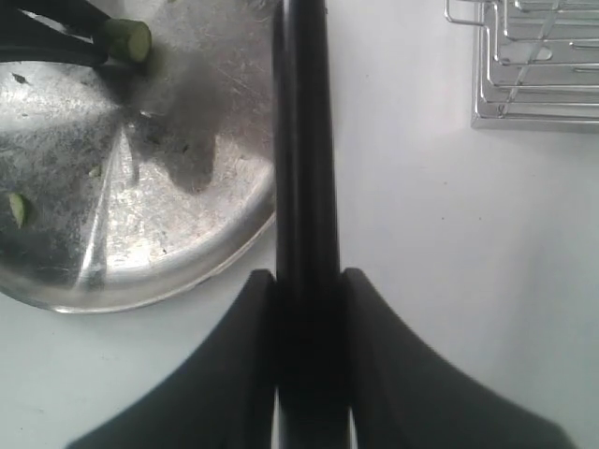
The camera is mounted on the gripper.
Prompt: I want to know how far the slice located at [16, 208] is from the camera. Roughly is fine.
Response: ~0.30 m

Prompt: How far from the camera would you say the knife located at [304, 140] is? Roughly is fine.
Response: ~0.11 m

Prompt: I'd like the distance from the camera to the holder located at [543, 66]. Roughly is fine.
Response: ~0.31 m

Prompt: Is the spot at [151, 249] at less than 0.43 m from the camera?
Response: yes

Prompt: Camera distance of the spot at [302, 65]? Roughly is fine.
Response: ~0.12 m

